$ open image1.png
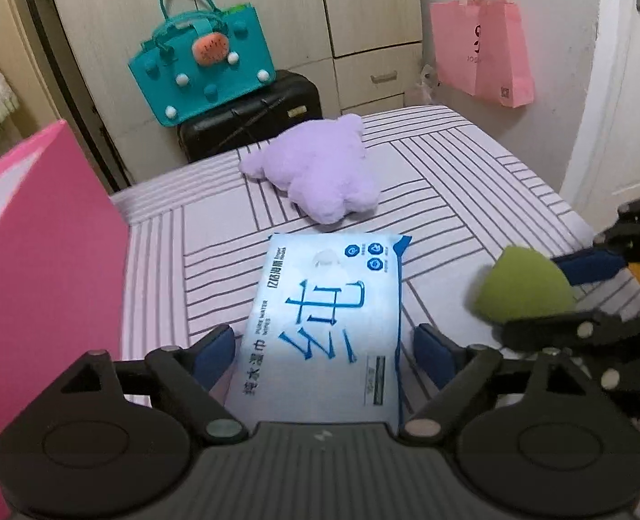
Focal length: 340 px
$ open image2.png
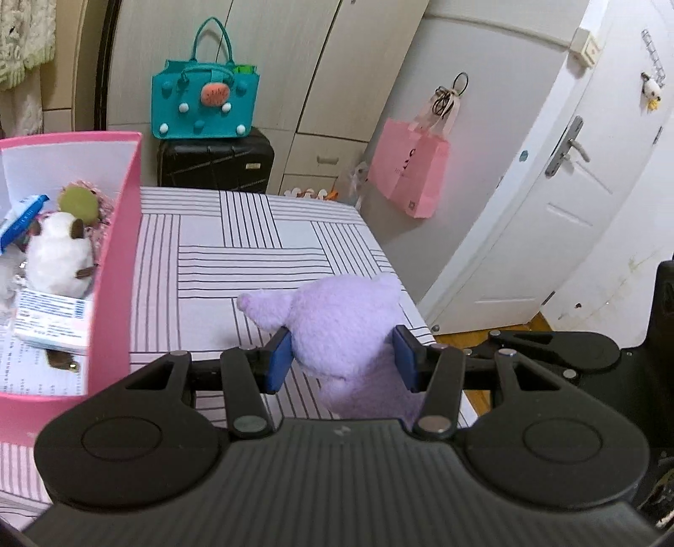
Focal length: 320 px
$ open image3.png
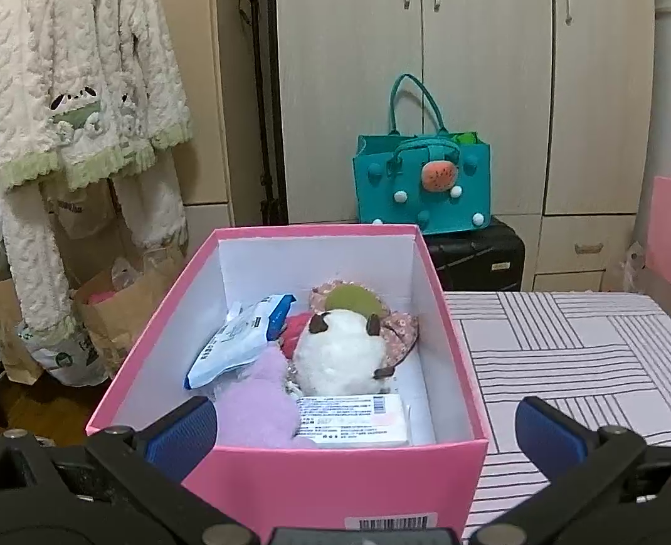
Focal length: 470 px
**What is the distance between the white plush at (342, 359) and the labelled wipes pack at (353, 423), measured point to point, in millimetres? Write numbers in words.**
forty-nine millimetres

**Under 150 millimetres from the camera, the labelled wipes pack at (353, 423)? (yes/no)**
no

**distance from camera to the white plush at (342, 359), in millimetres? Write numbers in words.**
three hundred thirty-five millimetres

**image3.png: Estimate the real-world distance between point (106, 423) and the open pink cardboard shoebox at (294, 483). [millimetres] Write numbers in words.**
one hundred seven millimetres

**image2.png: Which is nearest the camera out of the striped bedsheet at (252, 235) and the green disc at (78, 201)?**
the green disc

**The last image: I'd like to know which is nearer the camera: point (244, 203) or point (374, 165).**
point (374, 165)

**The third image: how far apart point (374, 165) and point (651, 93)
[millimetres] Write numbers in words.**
eight hundred sixty-three millimetres

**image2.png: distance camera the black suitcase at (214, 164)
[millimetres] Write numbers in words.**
eight hundred two millimetres

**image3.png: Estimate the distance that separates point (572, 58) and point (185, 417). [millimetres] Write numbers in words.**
one thousand two hundred thirty-eight millimetres

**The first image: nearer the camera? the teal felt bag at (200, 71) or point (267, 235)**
point (267, 235)

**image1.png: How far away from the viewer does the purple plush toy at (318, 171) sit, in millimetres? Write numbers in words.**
two hundred two millimetres

